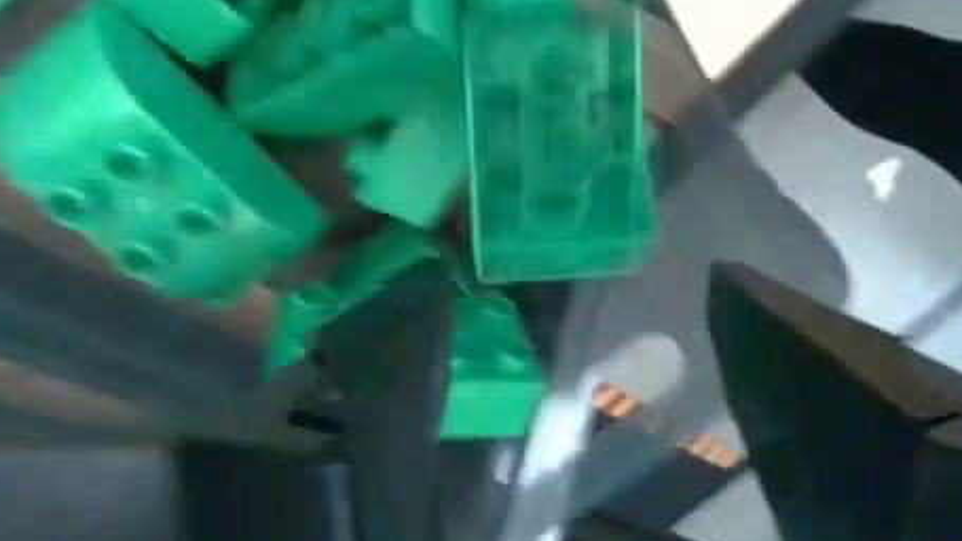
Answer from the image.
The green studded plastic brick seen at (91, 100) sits 87 mm from the gripper's fingertips.
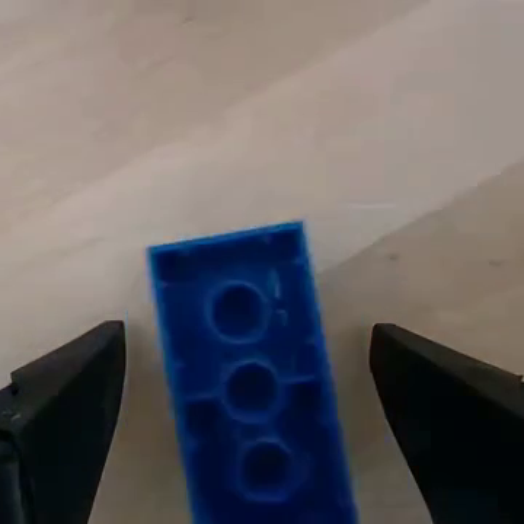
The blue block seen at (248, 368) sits 13 mm from the gripper's fingertips.
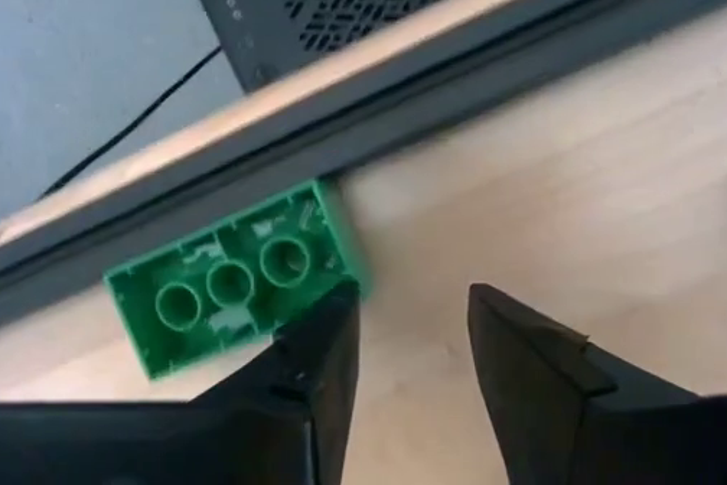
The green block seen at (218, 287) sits 51 mm from the gripper's fingertips.
